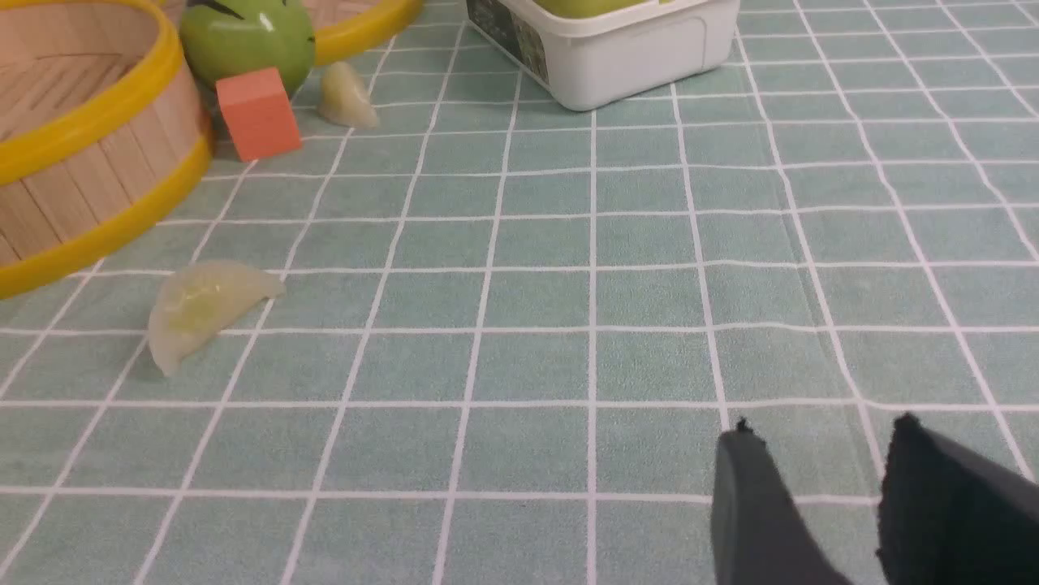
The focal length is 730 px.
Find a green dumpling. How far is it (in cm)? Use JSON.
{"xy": [202, 305], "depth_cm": 30.9}
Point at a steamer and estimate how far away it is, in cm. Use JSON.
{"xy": [105, 188], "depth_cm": 35.5}
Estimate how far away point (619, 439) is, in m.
0.27
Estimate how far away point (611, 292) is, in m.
0.32
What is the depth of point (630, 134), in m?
0.42
